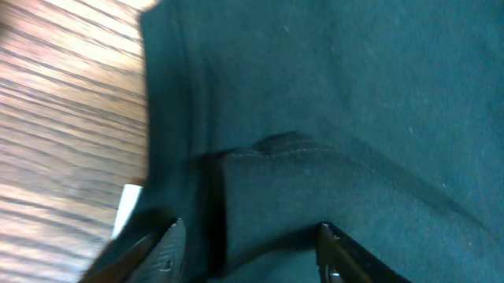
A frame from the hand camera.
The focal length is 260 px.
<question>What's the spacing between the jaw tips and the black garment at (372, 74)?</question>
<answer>It measures 0.10 m.</answer>
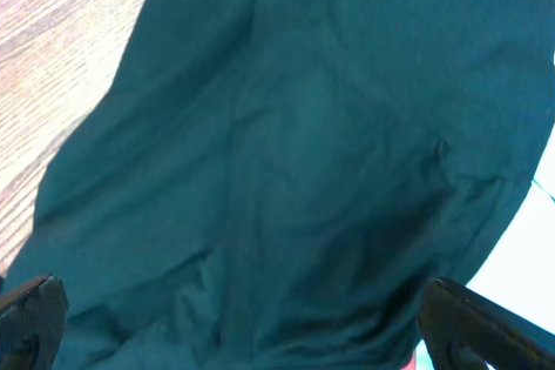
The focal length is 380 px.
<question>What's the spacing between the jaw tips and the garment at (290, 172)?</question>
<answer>It measures 0.19 m.</answer>
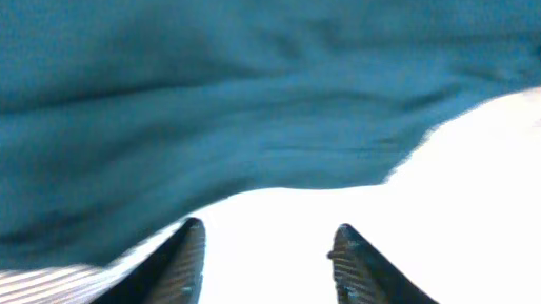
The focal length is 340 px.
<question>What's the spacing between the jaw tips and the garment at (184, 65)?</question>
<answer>It measures 0.12 m.</answer>
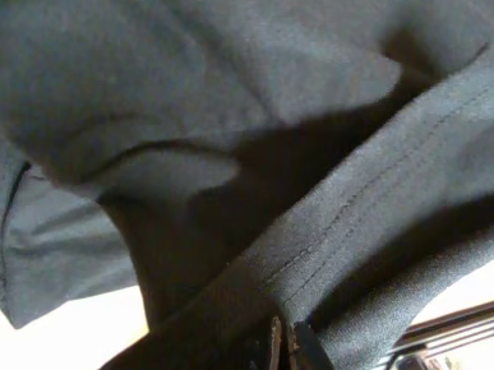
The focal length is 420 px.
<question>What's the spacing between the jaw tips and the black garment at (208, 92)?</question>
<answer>It measures 0.13 m.</answer>
